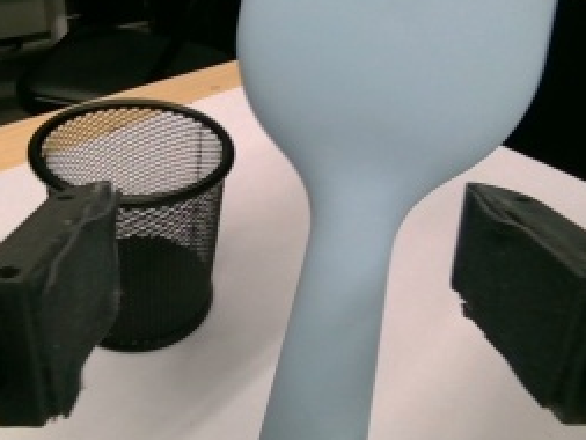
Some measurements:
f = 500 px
### Need the closer of the surface at (144, 1) and the surface at (28, 380) to the camera. Use a full sentence.
In the comparison between the surface at (144, 1) and the surface at (28, 380), the closer to the camera is the surface at (28, 380).

### What's the camera depth reading for the surface at (473, 154)? A rough figure will do. Use a full sentence.
Looking through the camera, the surface at (473, 154) is about 11 cm away.

### Any idea how far the surface at (473, 154) is from the surface at (28, 380)? A rough figure will do. Use a full sentence.
Taking depth into account, the surface at (473, 154) and the surface at (28, 380) are 9 cm apart.

### In this picture, how far from the camera is the surface at (348, 107)? A rough figure will do. Use a full sentence.
From the viewpoint of this photo, the surface at (348, 107) is 11 cm away.

### depth of the surface at (200, 288)
A rough figure will do. Use a full sentence.
Measured from the camera, the surface at (200, 288) is 26 cm away.

